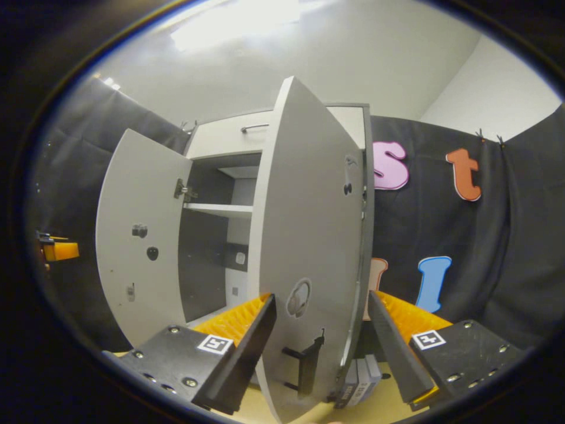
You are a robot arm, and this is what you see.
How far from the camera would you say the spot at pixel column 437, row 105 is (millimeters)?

I'd estimate 1231 millimetres.

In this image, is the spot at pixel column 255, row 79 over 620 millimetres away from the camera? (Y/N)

Y

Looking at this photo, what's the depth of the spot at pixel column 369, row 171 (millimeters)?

Roughly 365 millimetres from the viewpoint.

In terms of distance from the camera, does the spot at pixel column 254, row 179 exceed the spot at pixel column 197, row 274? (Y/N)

Y

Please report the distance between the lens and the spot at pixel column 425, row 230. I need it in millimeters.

Close to 575 millimetres.

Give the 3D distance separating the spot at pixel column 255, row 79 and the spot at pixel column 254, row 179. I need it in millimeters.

Just about 1448 millimetres.

